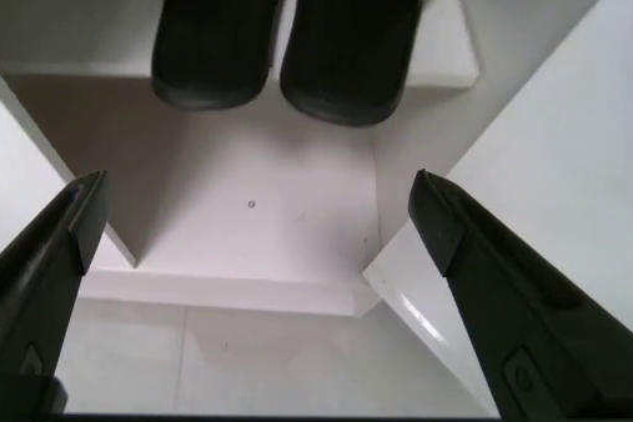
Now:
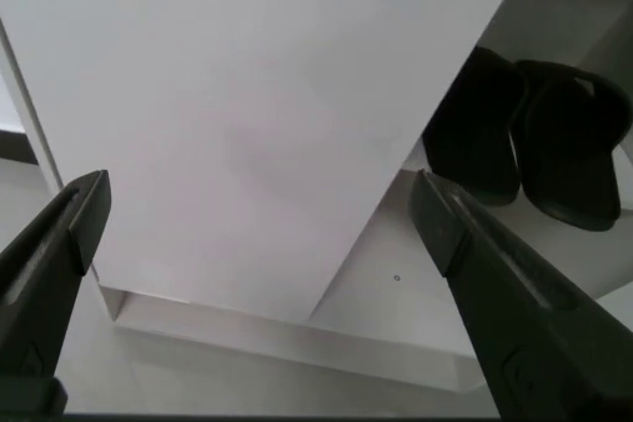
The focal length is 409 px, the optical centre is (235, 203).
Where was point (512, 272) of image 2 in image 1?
on the gripper
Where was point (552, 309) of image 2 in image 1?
on the gripper
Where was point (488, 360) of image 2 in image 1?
on the gripper
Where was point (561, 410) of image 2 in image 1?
on the gripper
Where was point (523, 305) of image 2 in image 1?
on the gripper
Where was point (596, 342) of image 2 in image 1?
on the gripper
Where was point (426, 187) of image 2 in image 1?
on the gripper
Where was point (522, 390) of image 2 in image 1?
on the gripper
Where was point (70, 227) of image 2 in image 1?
on the gripper
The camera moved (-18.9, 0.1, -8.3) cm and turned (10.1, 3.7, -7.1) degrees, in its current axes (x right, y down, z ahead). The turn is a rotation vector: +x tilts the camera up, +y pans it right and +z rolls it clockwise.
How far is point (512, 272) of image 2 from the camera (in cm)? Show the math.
Match in image 1: it moves with the camera, so can't triangulate
Estimated depth ≈ 8.5 cm
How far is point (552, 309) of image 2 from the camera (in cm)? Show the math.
Match in image 1: it moves with the camera, so can't triangulate
Estimated depth ≈ 7.6 cm
